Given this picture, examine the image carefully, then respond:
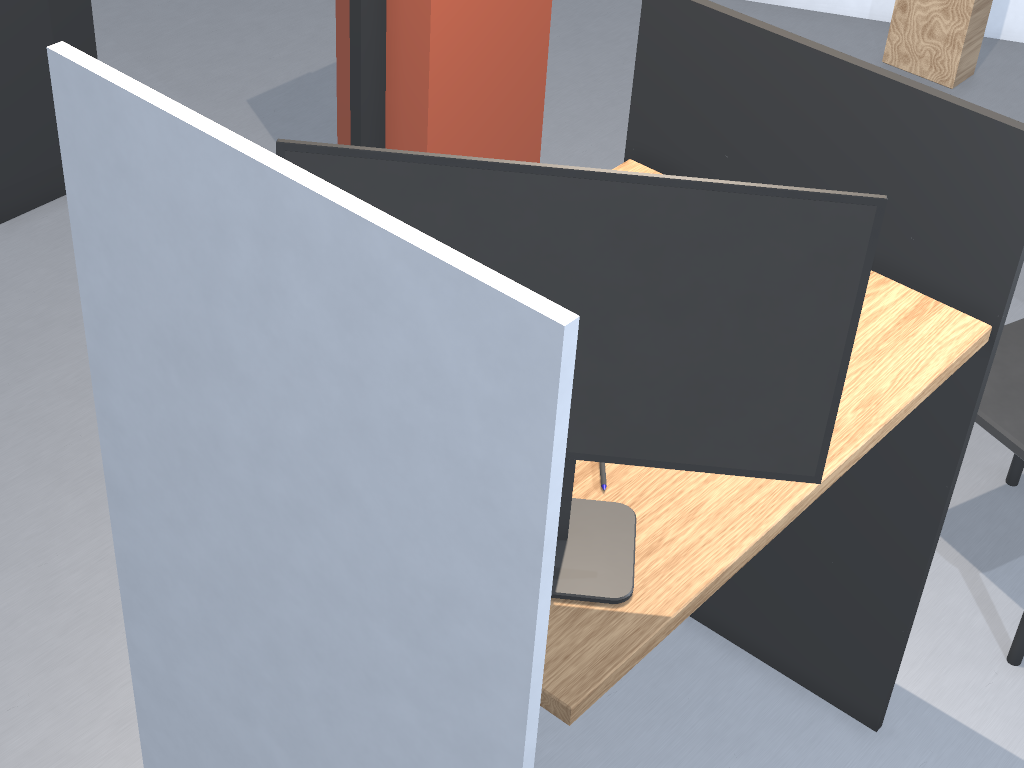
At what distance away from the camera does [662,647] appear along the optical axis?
10.014ft

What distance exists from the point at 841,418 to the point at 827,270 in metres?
0.55

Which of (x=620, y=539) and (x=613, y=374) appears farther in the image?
(x=620, y=539)

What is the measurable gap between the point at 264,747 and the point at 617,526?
1.814 feet

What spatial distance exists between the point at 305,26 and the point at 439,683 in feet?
12.01

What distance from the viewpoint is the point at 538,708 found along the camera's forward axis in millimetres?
1644

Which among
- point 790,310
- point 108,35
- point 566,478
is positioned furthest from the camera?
point 108,35

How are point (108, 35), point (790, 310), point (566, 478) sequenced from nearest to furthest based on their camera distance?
point (790, 310), point (566, 478), point (108, 35)

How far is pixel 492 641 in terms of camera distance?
5.287ft

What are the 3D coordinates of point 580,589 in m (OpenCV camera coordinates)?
(0.080, 0.240, 1.872)

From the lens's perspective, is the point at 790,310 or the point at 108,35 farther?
the point at 108,35

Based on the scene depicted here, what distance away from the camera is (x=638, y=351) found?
1.74 metres

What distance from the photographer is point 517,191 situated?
5.345ft

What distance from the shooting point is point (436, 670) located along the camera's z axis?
1.71 m

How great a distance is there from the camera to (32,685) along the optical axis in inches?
113.90

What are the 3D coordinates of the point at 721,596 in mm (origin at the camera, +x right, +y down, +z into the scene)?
(397, 403, 3031)

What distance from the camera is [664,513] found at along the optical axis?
1998mm

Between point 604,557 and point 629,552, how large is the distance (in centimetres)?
3.2

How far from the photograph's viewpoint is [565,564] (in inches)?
74.94

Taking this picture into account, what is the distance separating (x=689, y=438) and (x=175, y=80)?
10.744 ft

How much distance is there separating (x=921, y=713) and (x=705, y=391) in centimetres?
144.3

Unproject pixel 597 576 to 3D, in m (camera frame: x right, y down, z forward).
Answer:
(0.101, 0.227, 1.891)
